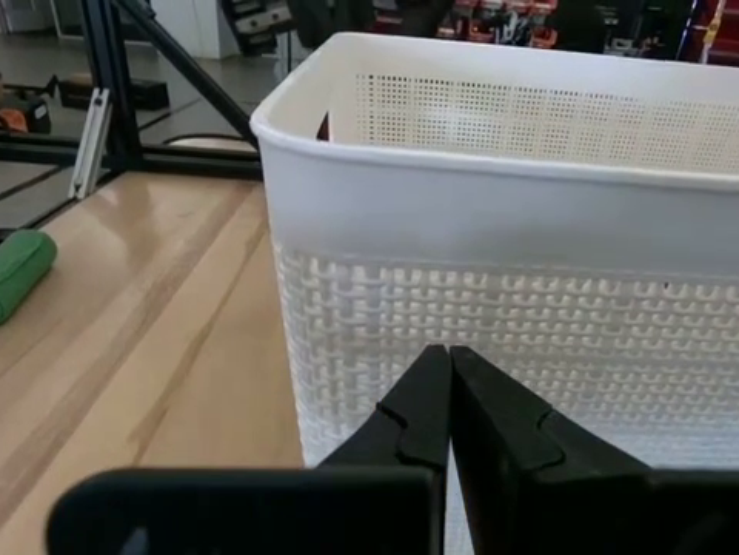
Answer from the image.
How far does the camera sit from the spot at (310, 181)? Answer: Roughly 3.7 in.
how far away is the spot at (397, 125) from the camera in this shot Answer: Roughly 13.1 in.
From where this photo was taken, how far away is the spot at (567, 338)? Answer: Roughly 4.2 in.
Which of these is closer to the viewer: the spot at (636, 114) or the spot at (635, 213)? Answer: The spot at (635, 213).
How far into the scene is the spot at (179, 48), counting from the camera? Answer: Roughly 24.1 in.
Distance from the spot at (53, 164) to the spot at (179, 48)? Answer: Roughly 9.4 in.
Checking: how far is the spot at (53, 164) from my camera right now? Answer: Roughly 26.9 in.
